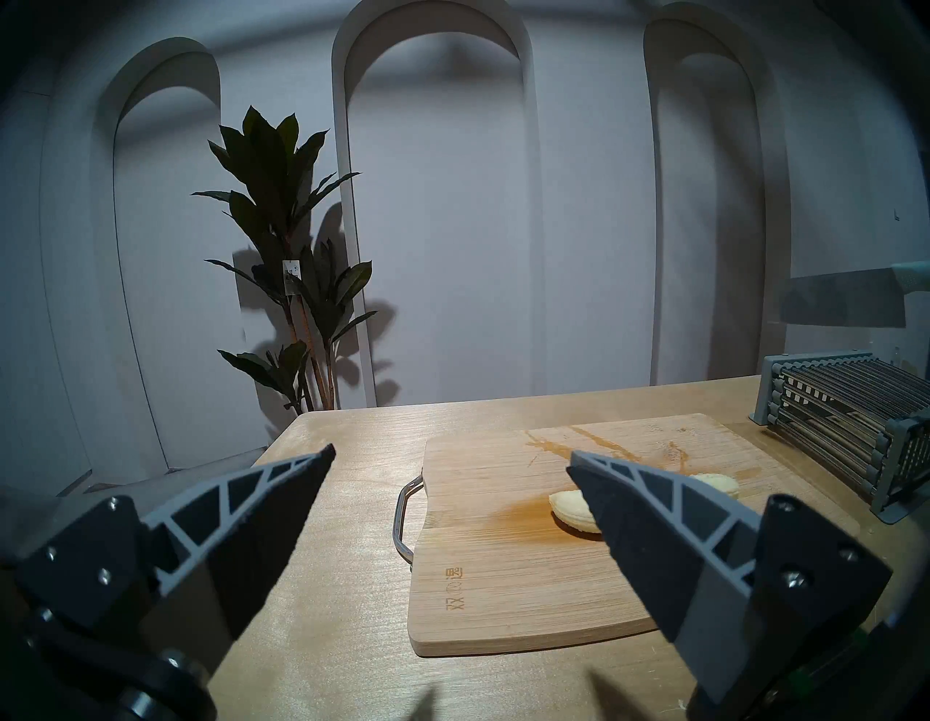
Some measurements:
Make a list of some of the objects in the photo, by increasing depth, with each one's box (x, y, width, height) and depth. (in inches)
wooden cutting board: [408, 414, 450, 242]; 9.1 in
peeled banana: [549, 473, 190, 60]; 10.1 in
green potted plant: [193, 107, 183, 307]; 42.4 in

